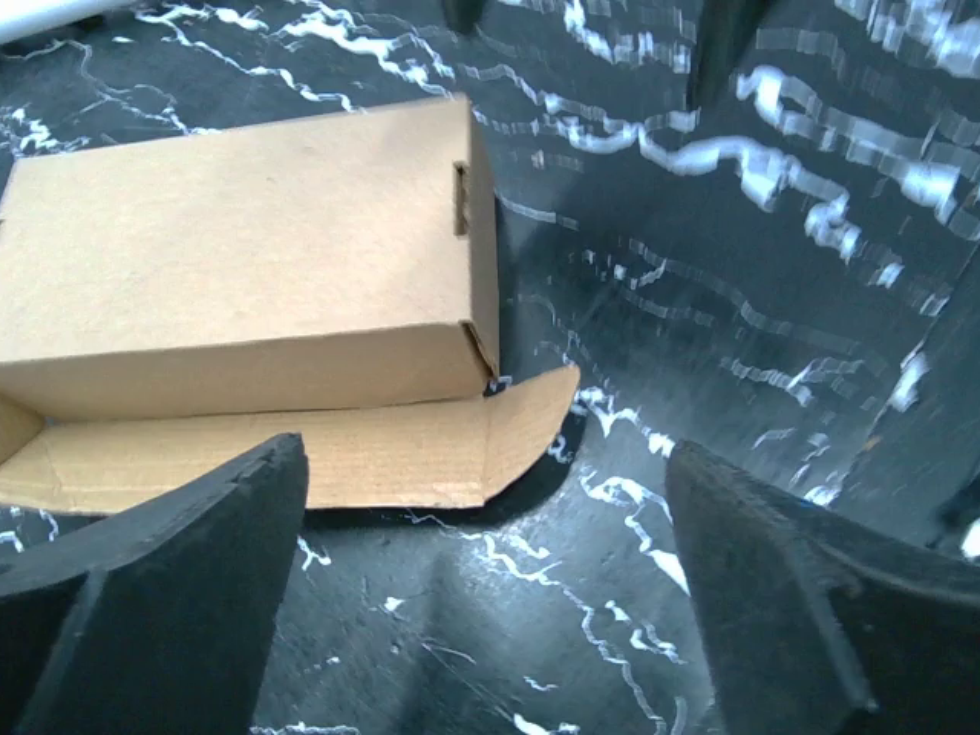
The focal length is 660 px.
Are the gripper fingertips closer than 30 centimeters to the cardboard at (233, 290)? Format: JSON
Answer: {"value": true}
